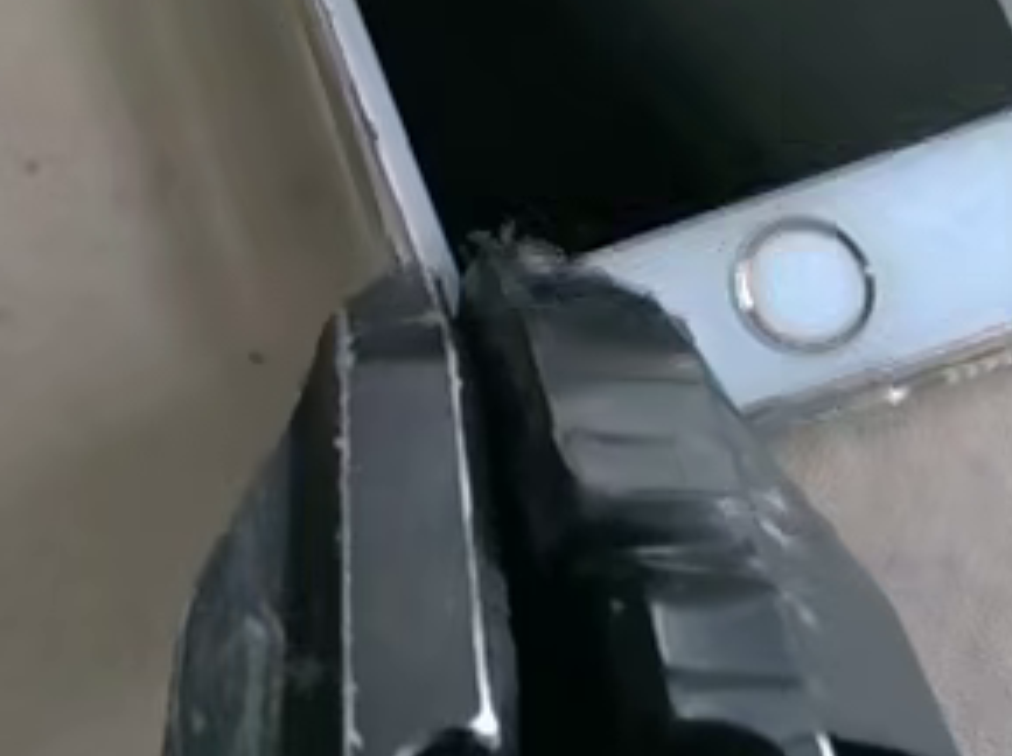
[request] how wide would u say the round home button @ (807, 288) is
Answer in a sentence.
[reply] The real width of the round home button @ (807, 288) is roughly 0.010 metres.
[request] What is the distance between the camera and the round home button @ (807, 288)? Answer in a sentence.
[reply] The distance from the camera to the round home button @ (807, 288) is 0.103 metres.
